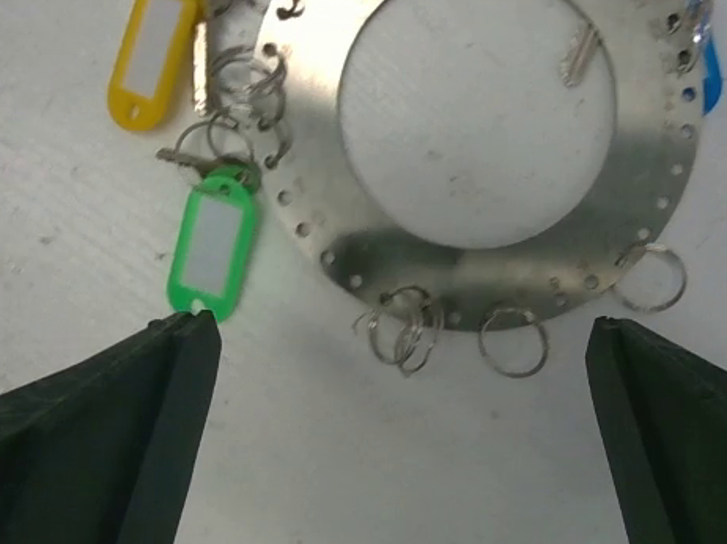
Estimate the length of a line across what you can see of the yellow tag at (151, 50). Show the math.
Actual span ≈ 1.8 cm
Edge pixels: (123, 40), (179, 61)
Span in pixels = sqrt((179 - 123)^2 + (61 - 40)^2) = 60 px
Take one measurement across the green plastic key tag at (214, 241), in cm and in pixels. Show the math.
Actual span ≈ 2.2 cm
Edge pixels: (179, 233), (249, 250)
Span in pixels = sqrt((249 - 179)^2 + (250 - 233)^2) = 72 px
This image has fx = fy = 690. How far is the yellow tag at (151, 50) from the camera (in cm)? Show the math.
Depth = focal length * actual span / span in pixels = 690 * 1.8 / 60 = 20.7 cm
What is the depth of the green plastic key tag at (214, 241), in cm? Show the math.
Depth = focal length * actual span / span in pixels = 690 * 2.2 / 72 = 21.1 cm
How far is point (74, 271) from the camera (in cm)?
21.6
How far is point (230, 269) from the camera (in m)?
0.21
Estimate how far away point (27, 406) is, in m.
0.09
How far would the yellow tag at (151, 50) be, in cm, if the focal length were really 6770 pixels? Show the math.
Depth = focal length * actual span / span in pixels = 6770 * 1.8 / 60 = 203.1 cm
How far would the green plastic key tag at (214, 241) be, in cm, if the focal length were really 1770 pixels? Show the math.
Depth = focal length * actual span / span in pixels = 1770 * 2.2 / 72 = 54.1 cm
